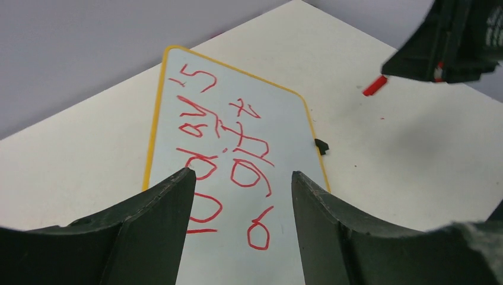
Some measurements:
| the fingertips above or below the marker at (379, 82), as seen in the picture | below |
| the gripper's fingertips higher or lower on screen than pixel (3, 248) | higher |
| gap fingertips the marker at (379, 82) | 29.2 cm |
